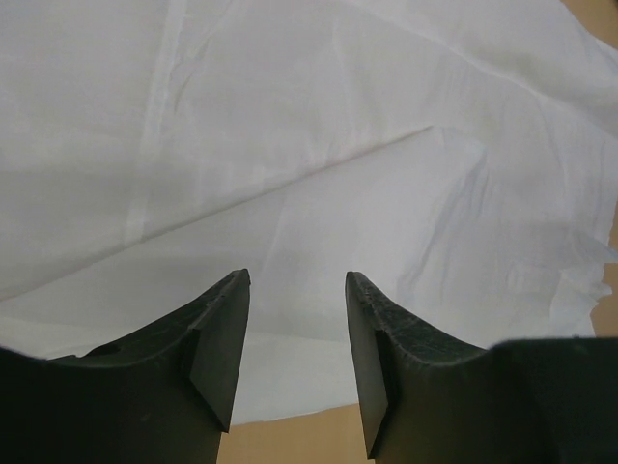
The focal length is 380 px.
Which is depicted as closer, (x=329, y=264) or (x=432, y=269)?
(x=329, y=264)

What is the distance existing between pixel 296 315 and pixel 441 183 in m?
0.141

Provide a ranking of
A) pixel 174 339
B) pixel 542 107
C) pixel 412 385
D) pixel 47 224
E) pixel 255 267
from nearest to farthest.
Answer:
pixel 412 385 → pixel 174 339 → pixel 47 224 → pixel 255 267 → pixel 542 107

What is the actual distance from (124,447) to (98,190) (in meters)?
0.141

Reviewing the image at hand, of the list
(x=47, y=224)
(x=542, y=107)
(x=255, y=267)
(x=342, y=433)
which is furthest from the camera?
(x=542, y=107)

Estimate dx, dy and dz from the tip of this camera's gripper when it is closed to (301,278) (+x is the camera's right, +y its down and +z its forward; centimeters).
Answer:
(0.0, 0.9, 7.9)

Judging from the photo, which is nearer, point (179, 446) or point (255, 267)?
point (179, 446)

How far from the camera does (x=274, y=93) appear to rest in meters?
0.203

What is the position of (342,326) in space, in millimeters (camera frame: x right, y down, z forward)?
(20, 59, 251)

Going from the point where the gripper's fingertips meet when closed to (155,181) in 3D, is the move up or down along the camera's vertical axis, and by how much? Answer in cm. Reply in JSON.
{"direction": "up", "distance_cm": 4.3}

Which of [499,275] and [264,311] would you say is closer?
[264,311]

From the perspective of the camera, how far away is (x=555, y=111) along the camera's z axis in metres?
0.340

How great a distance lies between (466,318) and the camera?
0.319 metres

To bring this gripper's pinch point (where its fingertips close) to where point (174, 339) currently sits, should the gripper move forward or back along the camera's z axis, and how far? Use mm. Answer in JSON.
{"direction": "back", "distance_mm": 69}

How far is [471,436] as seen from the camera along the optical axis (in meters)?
0.044

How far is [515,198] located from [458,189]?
0.080 meters

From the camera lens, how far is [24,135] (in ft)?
0.509

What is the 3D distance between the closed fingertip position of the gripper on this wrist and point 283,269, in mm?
73

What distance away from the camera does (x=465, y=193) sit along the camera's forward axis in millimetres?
289

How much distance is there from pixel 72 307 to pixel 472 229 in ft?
0.901

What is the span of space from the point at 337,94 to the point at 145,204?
124 mm

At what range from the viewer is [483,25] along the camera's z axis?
27.6 centimetres

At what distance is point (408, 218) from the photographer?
262mm

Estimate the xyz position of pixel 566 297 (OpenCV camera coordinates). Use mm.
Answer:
(267, 63, 392)

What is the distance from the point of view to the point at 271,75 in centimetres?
20.1

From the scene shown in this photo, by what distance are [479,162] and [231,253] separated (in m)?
0.205

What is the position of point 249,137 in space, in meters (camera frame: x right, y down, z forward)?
(-0.033, -0.053, 0.200)
